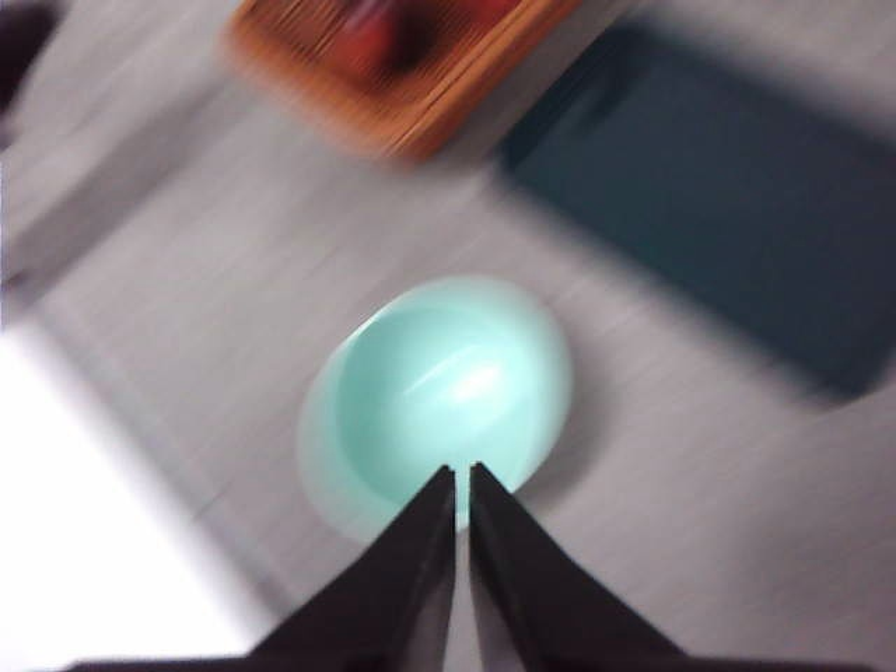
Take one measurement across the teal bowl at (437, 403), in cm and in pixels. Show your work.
Real size ~ 16.8 cm
Edge pixels: (298, 447), (567, 353)
Size in the image = sqrt((567 - 298)**2 + (447 - 353)**2) = 285 px
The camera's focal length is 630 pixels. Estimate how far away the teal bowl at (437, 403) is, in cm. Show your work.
Distance from the camera = focal length * real size / size in the image = 630 * 16.8 / 285 = 37.1 cm
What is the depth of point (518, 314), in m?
0.384
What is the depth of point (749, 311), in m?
0.352
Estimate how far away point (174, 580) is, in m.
0.352
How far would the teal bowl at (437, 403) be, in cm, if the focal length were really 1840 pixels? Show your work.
Distance from the camera = focal length * real size / size in the image = 1840 * 16.8 / 285 = 108.5 cm
